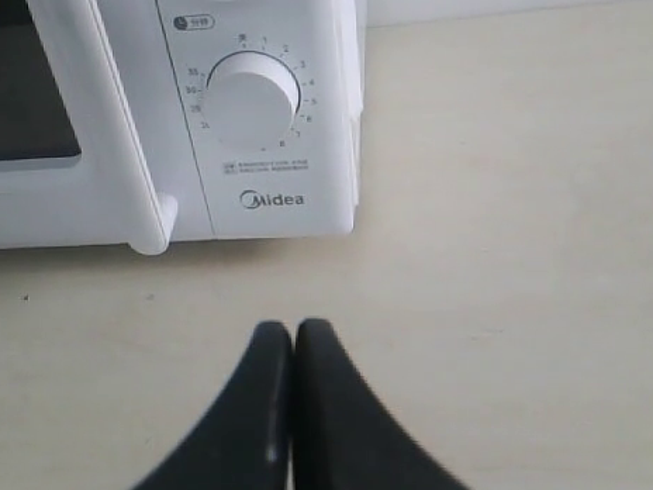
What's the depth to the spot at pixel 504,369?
Its depth is about 33.3 centimetres.

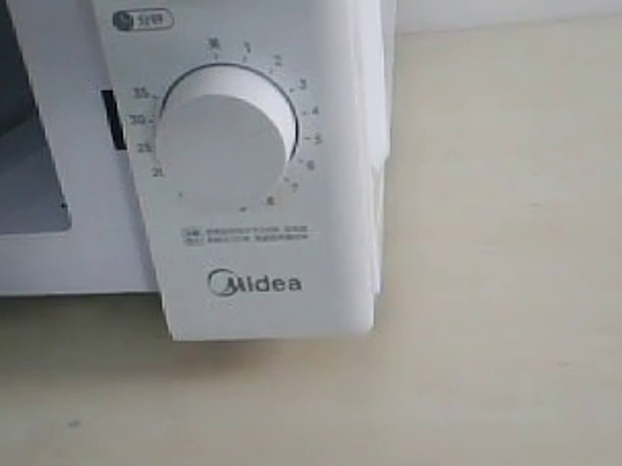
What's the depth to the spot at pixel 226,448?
Its depth is about 36.9 centimetres.

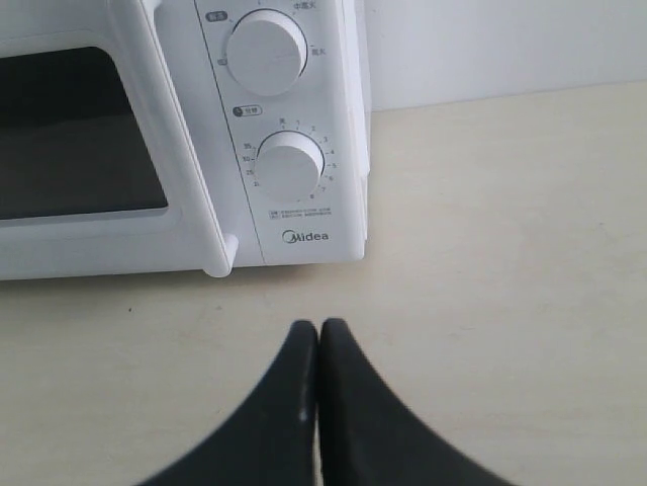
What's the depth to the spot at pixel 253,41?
Its depth is about 28.1 centimetres.

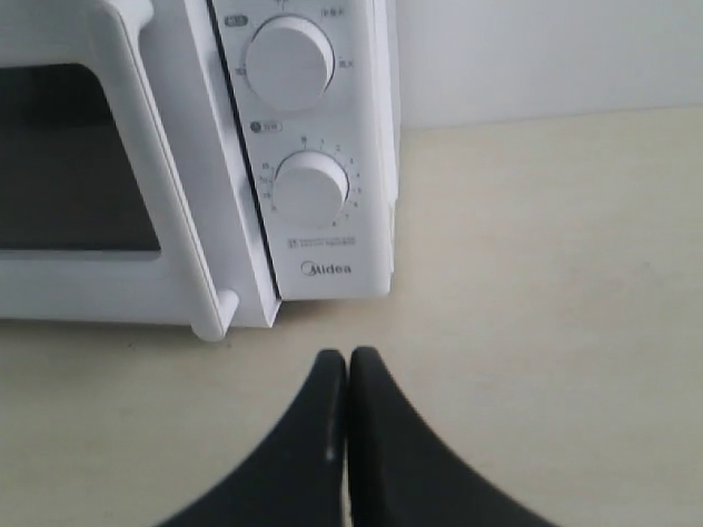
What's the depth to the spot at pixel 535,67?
Its depth is about 60.4 centimetres.

